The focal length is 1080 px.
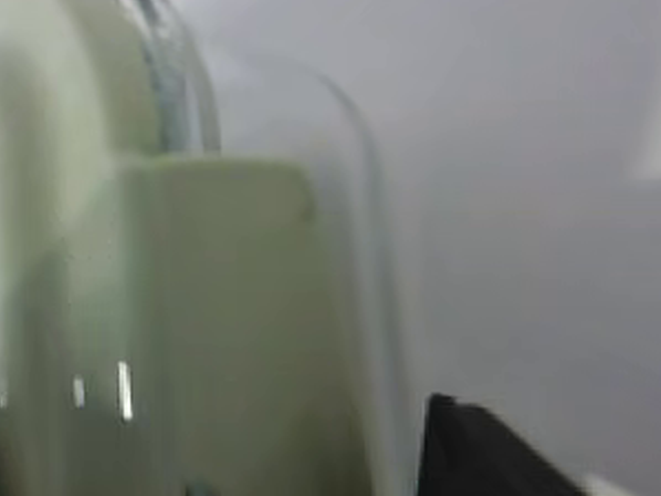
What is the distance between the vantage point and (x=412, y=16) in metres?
0.154

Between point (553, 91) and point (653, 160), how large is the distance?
0.052 feet

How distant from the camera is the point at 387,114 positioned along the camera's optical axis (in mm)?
157

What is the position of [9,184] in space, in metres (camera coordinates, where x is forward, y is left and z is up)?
(0.108, 0.033, 0.006)

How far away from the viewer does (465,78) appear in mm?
147

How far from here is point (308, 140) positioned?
170mm

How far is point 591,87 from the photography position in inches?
5.26

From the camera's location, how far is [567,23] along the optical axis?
0.136 m

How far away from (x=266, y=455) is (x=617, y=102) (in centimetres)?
6.0

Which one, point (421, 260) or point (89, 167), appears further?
point (421, 260)

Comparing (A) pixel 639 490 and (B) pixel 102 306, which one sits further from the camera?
(A) pixel 639 490

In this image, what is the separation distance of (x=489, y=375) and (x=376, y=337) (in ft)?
0.067

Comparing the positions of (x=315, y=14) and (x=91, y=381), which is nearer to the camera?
(x=91, y=381)

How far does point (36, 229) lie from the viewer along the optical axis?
0.349 ft

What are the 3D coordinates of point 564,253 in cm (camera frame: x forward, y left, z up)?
(13.7, -2.8, -0.1)

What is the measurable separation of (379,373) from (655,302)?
45 millimetres

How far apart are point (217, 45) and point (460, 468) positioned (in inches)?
4.02

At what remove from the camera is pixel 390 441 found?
0.520 ft

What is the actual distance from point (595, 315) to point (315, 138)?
0.177 ft

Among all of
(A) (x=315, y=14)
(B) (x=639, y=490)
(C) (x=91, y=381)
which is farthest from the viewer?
(A) (x=315, y=14)

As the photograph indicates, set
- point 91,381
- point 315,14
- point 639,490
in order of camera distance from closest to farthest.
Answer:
point 91,381 < point 639,490 < point 315,14

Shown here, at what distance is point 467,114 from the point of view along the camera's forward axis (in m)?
0.147

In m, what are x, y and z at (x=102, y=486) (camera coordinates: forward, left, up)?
(0.100, 0.021, -0.022)
